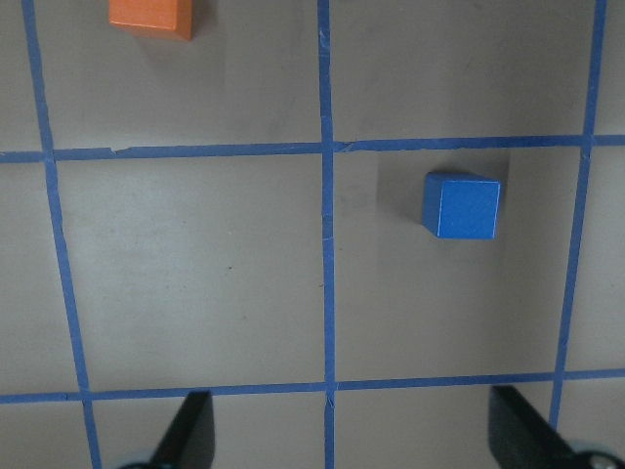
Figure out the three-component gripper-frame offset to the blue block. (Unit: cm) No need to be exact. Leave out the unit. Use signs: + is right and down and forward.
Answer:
11, -6, 22
